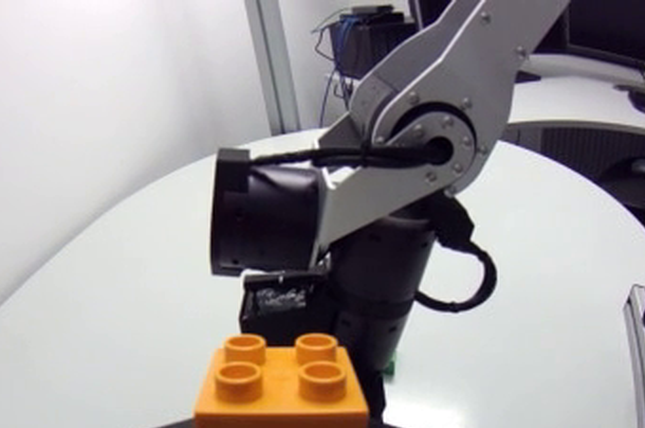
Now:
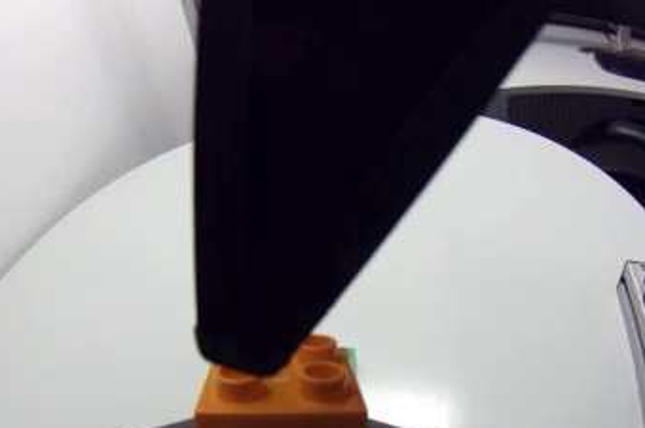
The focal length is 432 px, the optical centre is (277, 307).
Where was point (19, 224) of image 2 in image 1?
[76, 205]
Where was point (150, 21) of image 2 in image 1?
[211, 26]
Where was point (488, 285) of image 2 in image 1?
[511, 297]
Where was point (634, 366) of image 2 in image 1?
[633, 377]
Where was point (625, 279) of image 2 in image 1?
[631, 300]
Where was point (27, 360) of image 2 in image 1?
[85, 330]
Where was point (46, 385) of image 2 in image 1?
[105, 353]
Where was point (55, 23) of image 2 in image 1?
[124, 19]
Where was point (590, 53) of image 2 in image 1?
[625, 92]
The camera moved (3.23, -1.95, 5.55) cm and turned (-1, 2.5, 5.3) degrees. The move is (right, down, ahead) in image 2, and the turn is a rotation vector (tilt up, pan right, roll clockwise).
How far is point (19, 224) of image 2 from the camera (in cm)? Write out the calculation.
In image 1: (76, 205)
Lens distortion: too large to triangulate
Depth ≈ 67.5 cm
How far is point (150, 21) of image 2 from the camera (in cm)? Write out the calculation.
In image 1: (211, 26)
Lens distortion: too large to triangulate
Depth ≈ 85.7 cm
